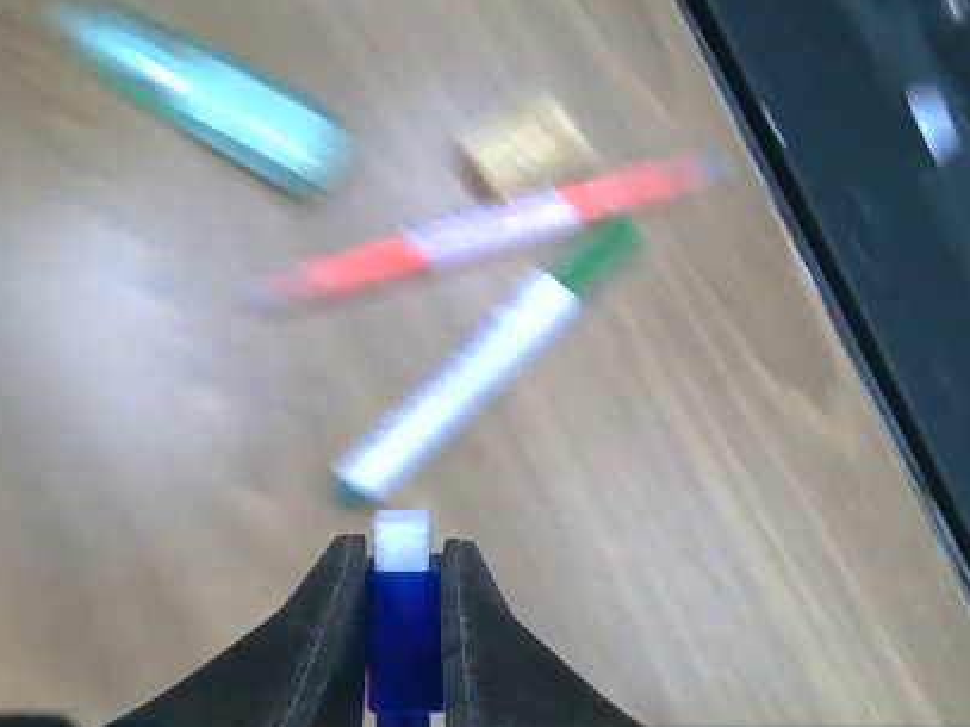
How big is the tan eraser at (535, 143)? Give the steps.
True size ≈ 3.4 cm
Edge pixels: (476, 173), (574, 124)
Size in the image = √((574 − 476)² + (173 − 124)²) = 110 px
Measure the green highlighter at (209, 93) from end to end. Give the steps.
True size ≈ 9.8 cm
Edge pixels: (55, 4), (342, 171)
Size in the image = √((342 − 55)² + (171 − 4)²) = 332 px
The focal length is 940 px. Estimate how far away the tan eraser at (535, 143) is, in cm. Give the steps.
Distance = focal length × true size ÷ size in the image = 940 × 3.4 ÷ 110 = 29.1 cm
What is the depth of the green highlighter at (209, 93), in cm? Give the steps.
Distance = focal length × true size ÷ size in the image = 940 × 9.8 ÷ 332 = 27.7 cm
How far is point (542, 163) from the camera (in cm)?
28.0
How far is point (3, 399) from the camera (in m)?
0.270
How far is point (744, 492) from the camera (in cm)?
29.3
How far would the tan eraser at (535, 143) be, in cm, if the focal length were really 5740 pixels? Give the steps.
Distance = focal length × true size ÷ size in the image = 5740 × 3.4 ÷ 110 = 177.4 cm
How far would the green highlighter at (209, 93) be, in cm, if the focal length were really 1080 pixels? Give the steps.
Distance = focal length × true size ÷ size in the image = 1080 × 9.8 ÷ 332 = 31.9 cm
